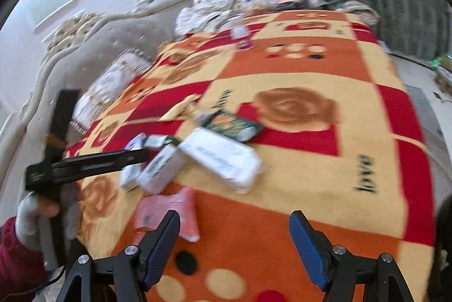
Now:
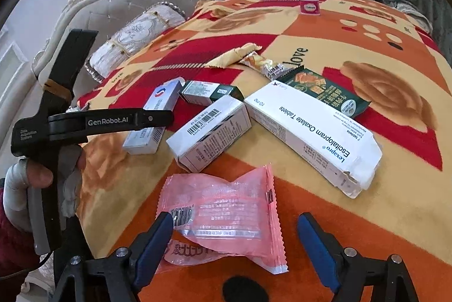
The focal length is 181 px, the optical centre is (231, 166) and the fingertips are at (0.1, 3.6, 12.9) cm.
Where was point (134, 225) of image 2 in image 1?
[123, 236]
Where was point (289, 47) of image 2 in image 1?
[218, 92]
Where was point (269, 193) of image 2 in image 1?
[190, 200]
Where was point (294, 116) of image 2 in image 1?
[204, 151]
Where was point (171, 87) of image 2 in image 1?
[138, 142]
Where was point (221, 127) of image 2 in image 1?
[166, 166]
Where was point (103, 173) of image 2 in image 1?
[101, 207]
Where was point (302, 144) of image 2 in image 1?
[208, 167]
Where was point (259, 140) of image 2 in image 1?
[190, 169]
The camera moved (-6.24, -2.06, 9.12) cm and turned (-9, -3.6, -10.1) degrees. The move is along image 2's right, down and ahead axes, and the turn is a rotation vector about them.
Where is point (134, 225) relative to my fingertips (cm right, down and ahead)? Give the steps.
In image 1: (123, 236)
Lens distortion: too large to triangulate
Depth by eye ≈ 15.0 cm
Right of the camera ≈ -9.4 cm
Down from the camera ≈ 5.7 cm
Offset = (right, down, depth) - fingertips = (-9.4, 5.7, 15.0) - (0.1, 3.6, 12.9) = (-9.5, 2.1, 2.1) cm
Between the fingers? no
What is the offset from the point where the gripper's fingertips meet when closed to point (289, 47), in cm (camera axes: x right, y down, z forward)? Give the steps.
In image 1: (218, 92)
Lens distortion: too large to triangulate
Depth by eye ≈ 22.1 cm
Right of the camera ≈ 8.7 cm
Down from the camera ≈ -18.0 cm
Offset = (right, down, depth) - fingertips = (8.7, -18.0, 22.1) - (0.1, 3.6, 12.9) = (8.6, -21.6, 9.2) cm
Between the fingers? no
